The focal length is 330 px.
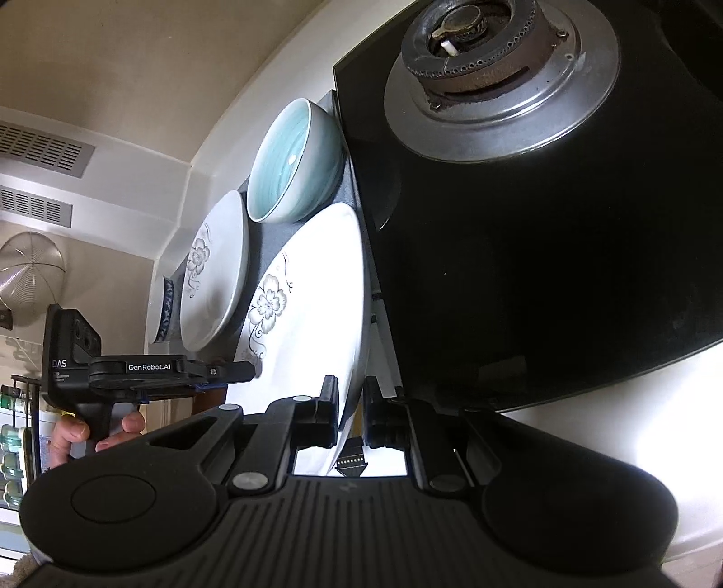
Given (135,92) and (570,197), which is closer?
(570,197)

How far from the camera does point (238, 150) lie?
1.726 ft

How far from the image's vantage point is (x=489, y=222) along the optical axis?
6.83 inches

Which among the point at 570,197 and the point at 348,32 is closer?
the point at 570,197

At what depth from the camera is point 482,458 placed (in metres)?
0.068

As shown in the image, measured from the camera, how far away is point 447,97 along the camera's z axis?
0.633 ft

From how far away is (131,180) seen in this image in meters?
0.473

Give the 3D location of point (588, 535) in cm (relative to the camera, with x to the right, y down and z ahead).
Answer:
(3.9, 3.8, 3.4)

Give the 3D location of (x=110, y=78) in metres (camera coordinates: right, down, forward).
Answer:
(-0.382, -0.355, 0.337)

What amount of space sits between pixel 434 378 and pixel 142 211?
0.539 meters

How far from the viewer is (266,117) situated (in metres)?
0.465

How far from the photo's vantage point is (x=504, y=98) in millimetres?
164

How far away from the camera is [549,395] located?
13.4 centimetres

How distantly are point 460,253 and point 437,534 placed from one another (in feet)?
0.534

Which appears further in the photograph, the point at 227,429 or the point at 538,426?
the point at 538,426

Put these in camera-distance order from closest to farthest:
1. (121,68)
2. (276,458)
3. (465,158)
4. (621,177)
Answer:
(276,458)
(621,177)
(465,158)
(121,68)

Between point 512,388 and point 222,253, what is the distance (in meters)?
0.390

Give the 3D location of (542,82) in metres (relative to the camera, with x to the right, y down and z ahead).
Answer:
(0.116, -0.133, 0.146)

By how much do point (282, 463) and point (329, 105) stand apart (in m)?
0.355

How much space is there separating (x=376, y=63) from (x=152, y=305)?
1.669 feet

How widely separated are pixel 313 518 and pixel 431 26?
0.291 m

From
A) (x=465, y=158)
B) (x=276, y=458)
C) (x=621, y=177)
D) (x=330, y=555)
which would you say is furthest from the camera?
(x=465, y=158)

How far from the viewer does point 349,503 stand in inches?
2.02
